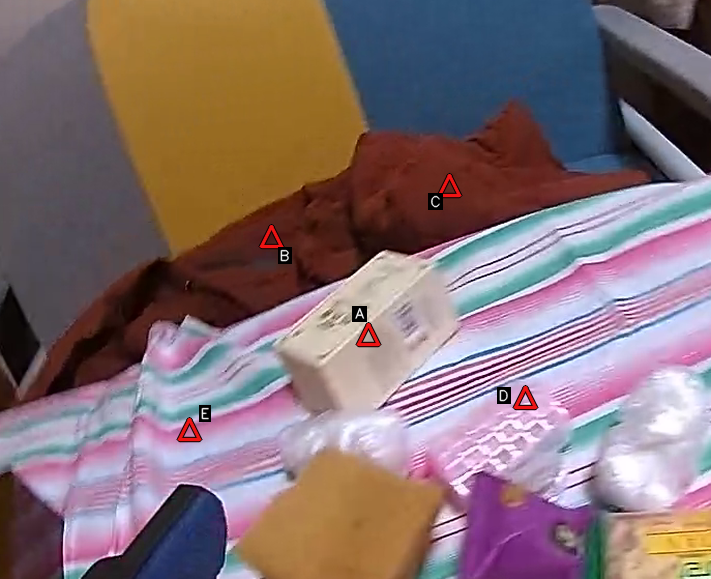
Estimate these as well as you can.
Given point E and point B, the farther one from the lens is point B.
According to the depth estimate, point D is 301 millimeters from the camera.
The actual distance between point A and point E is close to 163 millimeters.
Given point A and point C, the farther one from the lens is point C.
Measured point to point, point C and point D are 234 millimeters apart.
